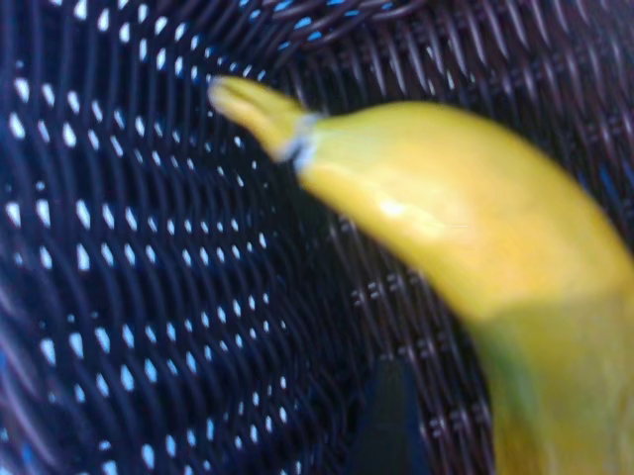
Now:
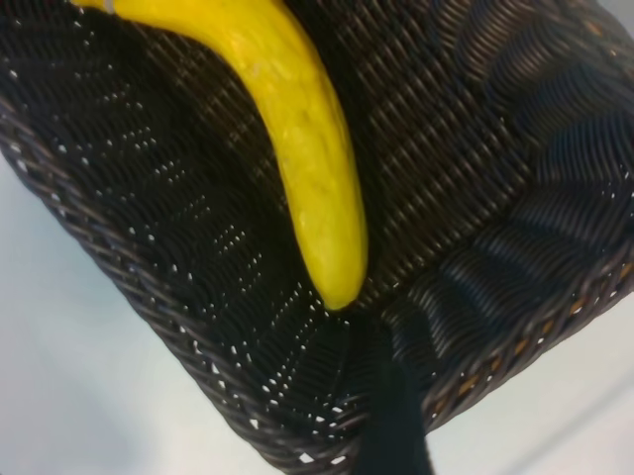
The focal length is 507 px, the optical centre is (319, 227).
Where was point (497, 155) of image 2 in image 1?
out of view
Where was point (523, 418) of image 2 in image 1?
out of view
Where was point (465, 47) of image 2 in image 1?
out of view
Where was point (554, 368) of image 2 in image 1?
out of view
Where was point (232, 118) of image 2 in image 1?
[437, 407]
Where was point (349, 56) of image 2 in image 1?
out of view
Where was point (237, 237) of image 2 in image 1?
out of view
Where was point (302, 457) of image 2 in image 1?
out of view
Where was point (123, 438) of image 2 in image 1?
out of view
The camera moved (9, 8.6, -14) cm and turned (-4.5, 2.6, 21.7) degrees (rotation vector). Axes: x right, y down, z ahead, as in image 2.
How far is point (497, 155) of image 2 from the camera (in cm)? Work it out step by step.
Same point in image 1: out of view, so can't triangulate
Estimated depth ≈ 27.0 cm
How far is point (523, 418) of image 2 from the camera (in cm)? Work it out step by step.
Same point in image 1: out of view, so can't triangulate
Estimated depth ≈ 28.5 cm
